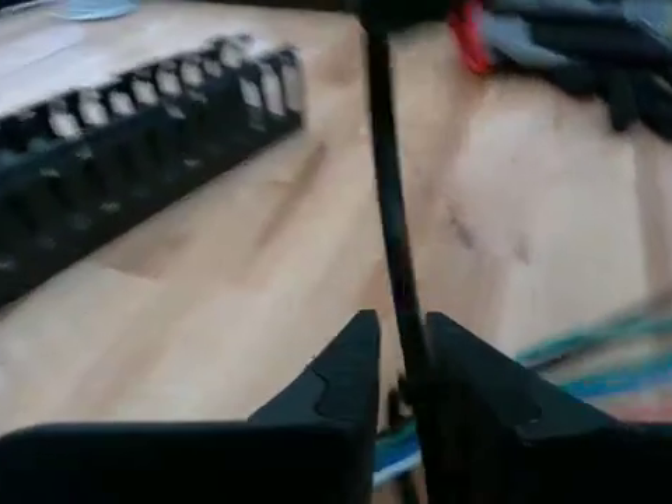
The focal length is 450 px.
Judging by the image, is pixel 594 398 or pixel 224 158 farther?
pixel 224 158

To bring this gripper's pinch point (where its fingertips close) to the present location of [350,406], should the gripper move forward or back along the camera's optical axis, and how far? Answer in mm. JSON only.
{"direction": "back", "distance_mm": 47}

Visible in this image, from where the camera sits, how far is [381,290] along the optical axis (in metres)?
0.174

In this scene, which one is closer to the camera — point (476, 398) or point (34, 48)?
point (476, 398)

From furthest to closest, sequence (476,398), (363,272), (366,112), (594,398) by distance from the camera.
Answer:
1. (366,112)
2. (363,272)
3. (594,398)
4. (476,398)

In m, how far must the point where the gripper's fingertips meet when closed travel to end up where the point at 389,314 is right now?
0.057

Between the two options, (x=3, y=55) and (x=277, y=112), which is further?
(x=3, y=55)

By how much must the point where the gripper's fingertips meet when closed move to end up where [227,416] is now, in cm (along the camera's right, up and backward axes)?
(-5.0, -3.0, -3.1)

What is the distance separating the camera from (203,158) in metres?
0.225

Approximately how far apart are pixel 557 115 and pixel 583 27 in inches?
3.91

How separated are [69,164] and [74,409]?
0.298 feet

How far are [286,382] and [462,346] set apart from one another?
0.261 ft

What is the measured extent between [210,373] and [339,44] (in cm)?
31.7

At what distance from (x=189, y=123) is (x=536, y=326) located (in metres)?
0.172

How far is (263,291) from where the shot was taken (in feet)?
0.583

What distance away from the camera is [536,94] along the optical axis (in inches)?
11.59

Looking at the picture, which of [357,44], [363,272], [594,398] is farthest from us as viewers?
[357,44]

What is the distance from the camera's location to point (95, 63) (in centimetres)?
37.3

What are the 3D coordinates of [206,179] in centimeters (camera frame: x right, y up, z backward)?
(-6.4, 3.6, -23.1)

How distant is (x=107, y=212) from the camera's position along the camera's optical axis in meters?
0.197

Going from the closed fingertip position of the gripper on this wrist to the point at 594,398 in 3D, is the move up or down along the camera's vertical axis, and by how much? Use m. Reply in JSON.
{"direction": "down", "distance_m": 0.025}

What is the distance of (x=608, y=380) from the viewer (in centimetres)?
13.9

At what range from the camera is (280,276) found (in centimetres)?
18.3

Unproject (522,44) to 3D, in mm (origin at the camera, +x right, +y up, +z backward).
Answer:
(131, 145, -309)

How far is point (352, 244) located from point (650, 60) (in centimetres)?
25.0

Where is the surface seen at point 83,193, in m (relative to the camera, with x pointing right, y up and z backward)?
(-0.101, 0.023, -0.187)

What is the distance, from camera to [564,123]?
0.867 ft
